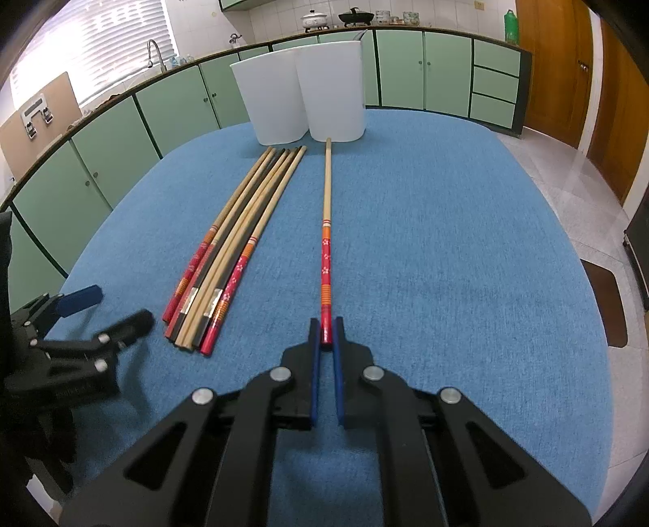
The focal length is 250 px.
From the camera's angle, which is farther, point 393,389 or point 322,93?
point 322,93

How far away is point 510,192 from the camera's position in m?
0.179

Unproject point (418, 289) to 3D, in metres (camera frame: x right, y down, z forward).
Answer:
(0.052, 0.013, 0.133)

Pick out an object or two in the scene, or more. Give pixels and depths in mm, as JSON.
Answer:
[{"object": "blue-covered desk", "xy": [446, 243], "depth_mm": 151}, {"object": "single chopstick", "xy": [327, 227], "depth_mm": 168}]

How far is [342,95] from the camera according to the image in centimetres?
22.1

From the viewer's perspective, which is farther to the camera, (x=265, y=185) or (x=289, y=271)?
(x=265, y=185)

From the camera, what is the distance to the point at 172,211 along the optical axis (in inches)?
9.03

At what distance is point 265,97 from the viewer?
0.771 ft

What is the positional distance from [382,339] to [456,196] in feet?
0.456

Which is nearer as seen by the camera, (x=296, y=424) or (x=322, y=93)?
(x=296, y=424)

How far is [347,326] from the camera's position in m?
0.126

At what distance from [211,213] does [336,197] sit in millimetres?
116

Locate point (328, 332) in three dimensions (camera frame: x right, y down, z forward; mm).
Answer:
(1, 33, 121)

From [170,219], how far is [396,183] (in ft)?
0.736

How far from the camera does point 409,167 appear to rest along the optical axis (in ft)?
0.702

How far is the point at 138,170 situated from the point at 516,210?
157.4 centimetres

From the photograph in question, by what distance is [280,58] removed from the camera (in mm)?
192

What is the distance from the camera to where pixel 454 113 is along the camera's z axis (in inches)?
58.99
